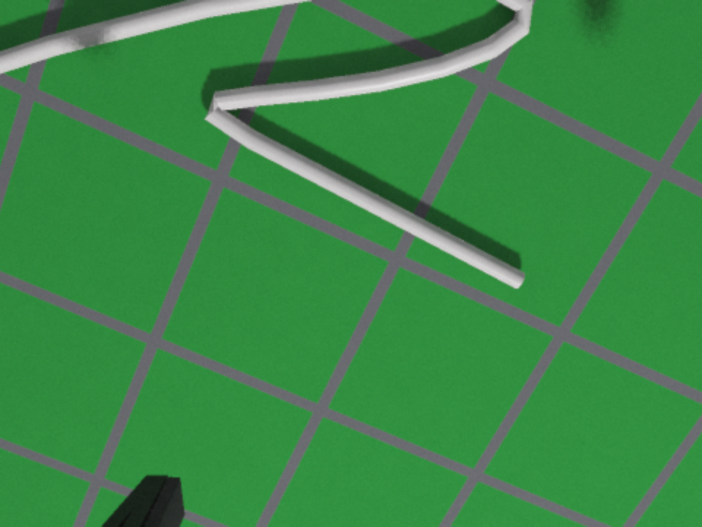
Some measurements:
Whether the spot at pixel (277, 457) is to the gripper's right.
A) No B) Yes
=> A)
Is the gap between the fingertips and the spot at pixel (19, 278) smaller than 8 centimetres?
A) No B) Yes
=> A)
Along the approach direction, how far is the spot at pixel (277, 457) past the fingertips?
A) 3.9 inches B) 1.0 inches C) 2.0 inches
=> C)
